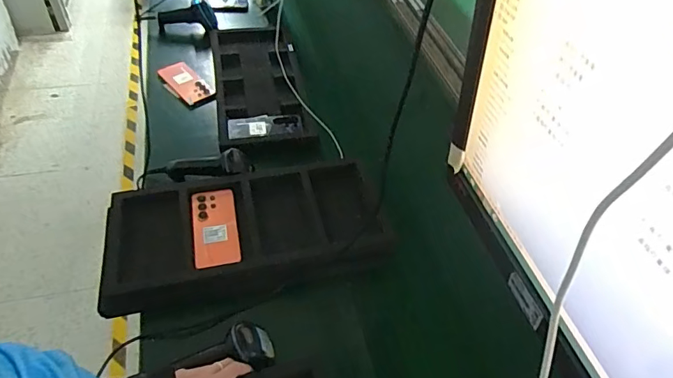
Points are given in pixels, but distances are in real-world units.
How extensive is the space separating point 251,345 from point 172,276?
0.179m

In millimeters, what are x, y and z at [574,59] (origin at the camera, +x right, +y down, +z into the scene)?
(122, -66, 238)

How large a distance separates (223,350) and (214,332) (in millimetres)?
91

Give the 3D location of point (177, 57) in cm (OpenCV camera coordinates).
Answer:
(-43.8, -36.2, 128.2)

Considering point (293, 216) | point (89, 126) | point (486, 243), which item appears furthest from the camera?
point (89, 126)

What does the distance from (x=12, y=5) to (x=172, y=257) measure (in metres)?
2.302

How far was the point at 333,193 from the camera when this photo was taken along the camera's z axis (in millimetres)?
896

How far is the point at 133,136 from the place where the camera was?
2013 mm

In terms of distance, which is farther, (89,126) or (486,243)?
(89,126)

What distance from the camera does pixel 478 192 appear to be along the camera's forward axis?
1.262 ft

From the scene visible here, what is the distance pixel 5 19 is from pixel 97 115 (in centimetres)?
74.5

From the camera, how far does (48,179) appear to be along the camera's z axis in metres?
1.821

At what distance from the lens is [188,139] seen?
41.56 inches

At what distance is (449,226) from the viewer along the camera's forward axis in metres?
0.809

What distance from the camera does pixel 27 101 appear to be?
6.876 ft

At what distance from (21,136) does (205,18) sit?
3.852 feet

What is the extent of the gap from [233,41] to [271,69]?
0.161 metres

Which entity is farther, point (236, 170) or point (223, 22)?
point (223, 22)

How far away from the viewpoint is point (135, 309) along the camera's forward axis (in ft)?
2.442

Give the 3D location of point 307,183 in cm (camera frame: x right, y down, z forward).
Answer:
(-5.7, -1.1, 90.5)

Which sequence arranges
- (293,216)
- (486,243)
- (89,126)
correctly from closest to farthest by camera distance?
(486,243) → (293,216) → (89,126)

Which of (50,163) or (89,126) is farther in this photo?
(89,126)

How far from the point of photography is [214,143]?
1.037 metres
